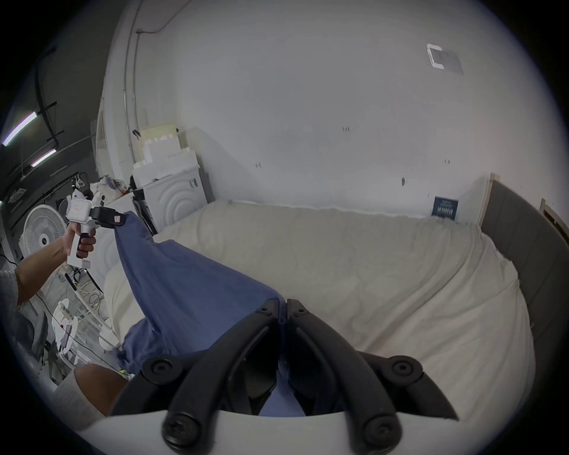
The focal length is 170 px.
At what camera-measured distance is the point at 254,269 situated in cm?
57.6

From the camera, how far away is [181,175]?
3.897 feet

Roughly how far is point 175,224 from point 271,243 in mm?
787

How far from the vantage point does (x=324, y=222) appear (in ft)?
2.674

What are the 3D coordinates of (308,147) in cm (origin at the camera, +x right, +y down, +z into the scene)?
(14.4, -49.2, 95.9)

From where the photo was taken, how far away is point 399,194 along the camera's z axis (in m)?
0.824

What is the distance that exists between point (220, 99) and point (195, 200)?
89.2cm

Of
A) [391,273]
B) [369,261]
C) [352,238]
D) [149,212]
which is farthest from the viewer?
[149,212]

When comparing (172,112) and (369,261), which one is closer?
(369,261)

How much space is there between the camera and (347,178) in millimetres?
939

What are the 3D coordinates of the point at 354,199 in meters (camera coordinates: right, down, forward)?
(0.432, -0.175, 0.980)

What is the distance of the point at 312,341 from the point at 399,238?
73.2cm

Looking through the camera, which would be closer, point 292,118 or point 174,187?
point 292,118

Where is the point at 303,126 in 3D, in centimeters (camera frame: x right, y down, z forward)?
(11.3, -61.4, 90.1)

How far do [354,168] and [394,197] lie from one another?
11.64 inches

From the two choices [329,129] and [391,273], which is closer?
[391,273]

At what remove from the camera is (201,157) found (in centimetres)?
142.6

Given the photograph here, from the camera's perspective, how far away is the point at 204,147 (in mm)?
1347

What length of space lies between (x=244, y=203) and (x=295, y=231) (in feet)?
1.862

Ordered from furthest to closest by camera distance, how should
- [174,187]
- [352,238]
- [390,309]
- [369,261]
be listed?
[174,187] > [352,238] > [369,261] > [390,309]

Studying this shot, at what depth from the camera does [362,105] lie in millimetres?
689

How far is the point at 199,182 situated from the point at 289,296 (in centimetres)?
134.8

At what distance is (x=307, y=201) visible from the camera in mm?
1141
